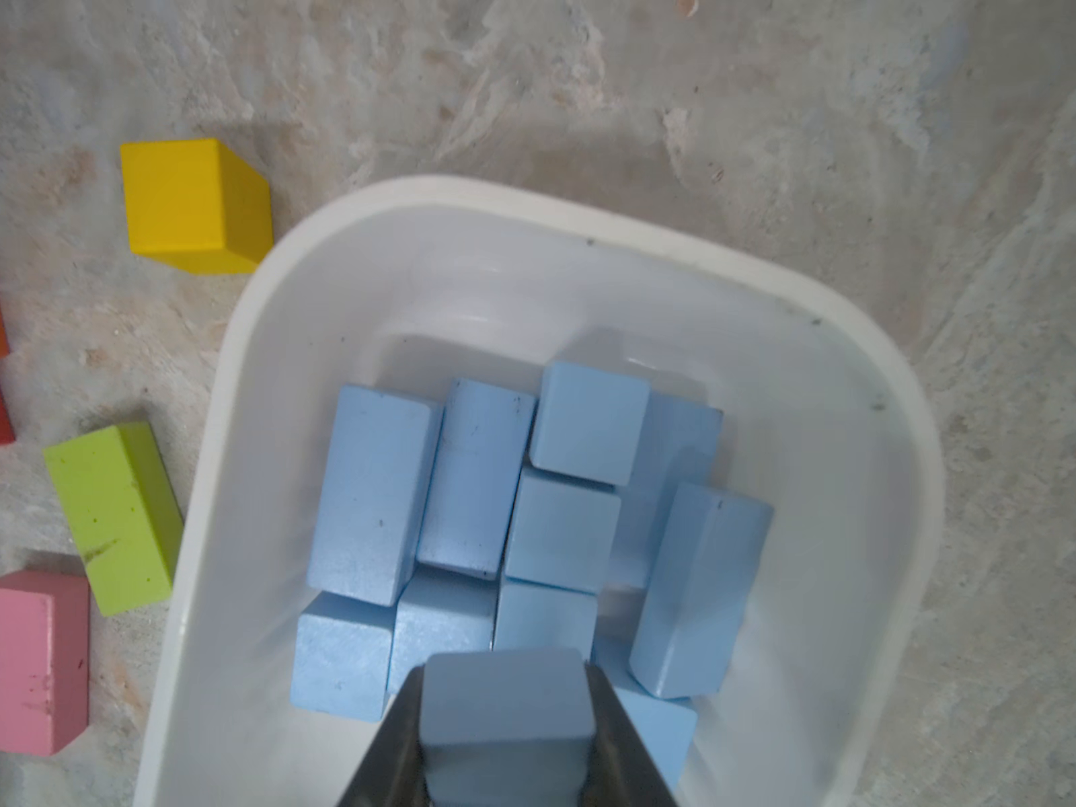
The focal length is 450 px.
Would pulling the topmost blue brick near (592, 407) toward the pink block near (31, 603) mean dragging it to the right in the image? no
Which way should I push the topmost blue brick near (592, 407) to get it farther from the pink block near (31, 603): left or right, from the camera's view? right
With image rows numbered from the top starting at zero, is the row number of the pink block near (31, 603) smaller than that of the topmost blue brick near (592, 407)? no
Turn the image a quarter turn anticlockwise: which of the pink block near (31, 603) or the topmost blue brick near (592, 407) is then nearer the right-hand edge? the pink block
